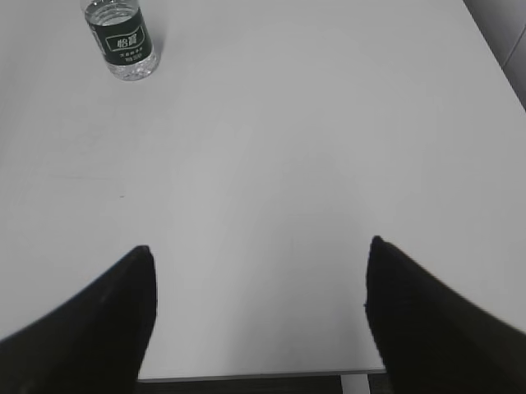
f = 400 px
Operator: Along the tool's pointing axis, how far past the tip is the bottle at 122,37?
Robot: 0.380 m
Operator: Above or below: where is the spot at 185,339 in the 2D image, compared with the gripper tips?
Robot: below
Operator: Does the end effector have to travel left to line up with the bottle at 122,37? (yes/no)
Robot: yes
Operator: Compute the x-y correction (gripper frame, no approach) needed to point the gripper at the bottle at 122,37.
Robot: left 0.145 m, up 0.033 m
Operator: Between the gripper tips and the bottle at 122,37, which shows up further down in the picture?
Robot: the gripper tips
